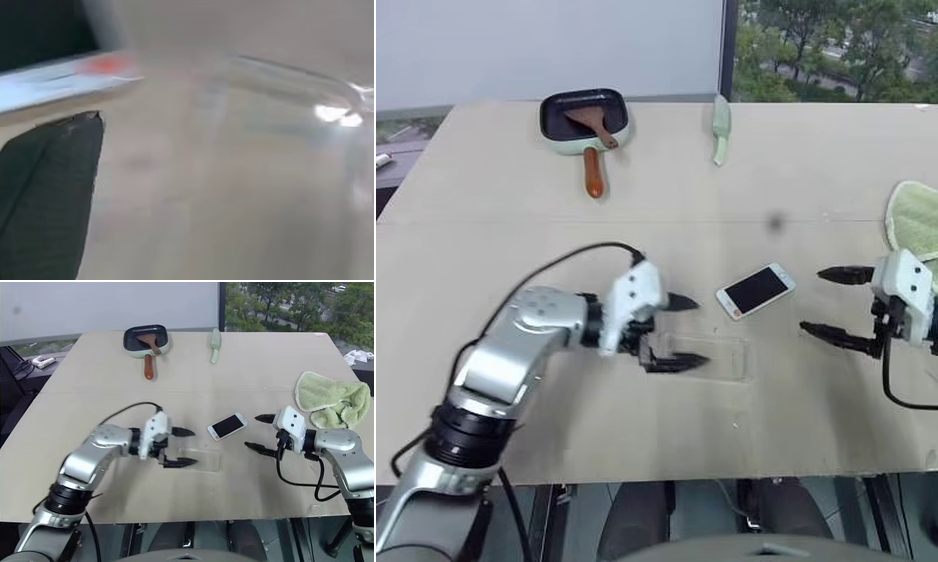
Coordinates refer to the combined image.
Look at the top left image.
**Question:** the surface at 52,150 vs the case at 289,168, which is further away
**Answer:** The case at 289,168.

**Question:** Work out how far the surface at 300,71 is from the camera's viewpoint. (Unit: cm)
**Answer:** Approx. 18.2 centimetres.

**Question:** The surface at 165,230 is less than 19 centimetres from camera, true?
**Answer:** Yes.

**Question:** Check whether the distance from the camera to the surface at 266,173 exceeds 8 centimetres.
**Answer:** Yes.

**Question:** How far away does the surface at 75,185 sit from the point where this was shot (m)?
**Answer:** Approx. 0.089 metres.

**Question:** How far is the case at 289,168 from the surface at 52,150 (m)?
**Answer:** Approx. 0.099 metres.

